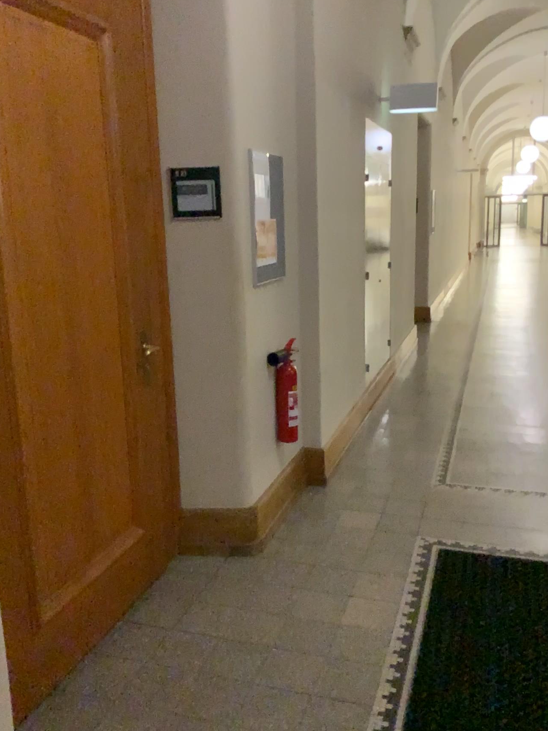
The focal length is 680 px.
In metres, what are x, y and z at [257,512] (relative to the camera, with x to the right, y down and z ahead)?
(-0.08, 0.69, 3.21)

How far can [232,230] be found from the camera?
9.42ft

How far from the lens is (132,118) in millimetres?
2645

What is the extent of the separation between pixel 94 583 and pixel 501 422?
10.9ft

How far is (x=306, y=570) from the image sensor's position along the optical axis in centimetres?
298

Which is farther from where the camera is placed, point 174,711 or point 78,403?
point 78,403

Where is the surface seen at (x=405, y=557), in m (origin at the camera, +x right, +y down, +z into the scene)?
(0.59, 0.85, 3.05)

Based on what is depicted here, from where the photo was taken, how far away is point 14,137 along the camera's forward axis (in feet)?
6.42

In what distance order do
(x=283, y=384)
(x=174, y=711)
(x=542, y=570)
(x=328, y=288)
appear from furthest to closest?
(x=328, y=288)
(x=283, y=384)
(x=542, y=570)
(x=174, y=711)

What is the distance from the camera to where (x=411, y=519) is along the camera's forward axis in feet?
11.3

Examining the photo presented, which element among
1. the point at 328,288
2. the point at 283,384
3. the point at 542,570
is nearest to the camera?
the point at 542,570

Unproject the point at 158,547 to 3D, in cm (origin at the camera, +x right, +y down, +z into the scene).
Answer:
(-50, 79, 297)

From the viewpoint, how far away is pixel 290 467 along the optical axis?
3.60 meters

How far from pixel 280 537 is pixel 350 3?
333cm

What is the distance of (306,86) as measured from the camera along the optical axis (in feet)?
11.8

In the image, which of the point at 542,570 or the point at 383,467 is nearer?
the point at 542,570

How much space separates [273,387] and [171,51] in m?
1.58

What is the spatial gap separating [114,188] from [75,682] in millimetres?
1737

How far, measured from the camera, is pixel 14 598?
81.1 inches

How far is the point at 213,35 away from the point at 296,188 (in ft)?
3.39

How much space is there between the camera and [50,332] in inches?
85.8

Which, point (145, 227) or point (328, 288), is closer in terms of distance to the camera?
point (145, 227)

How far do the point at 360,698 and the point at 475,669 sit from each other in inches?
16.6
